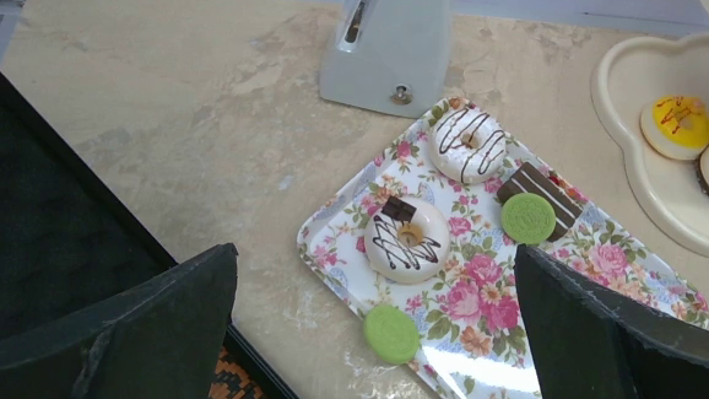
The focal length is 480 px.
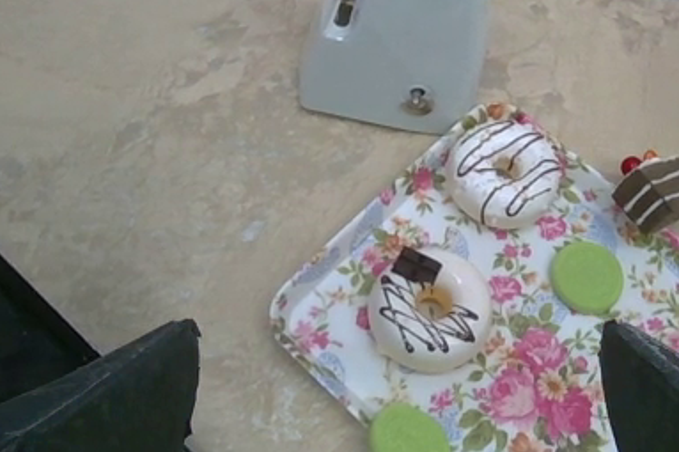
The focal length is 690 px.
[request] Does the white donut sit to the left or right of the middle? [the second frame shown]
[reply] right
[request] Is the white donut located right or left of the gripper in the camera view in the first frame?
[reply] right
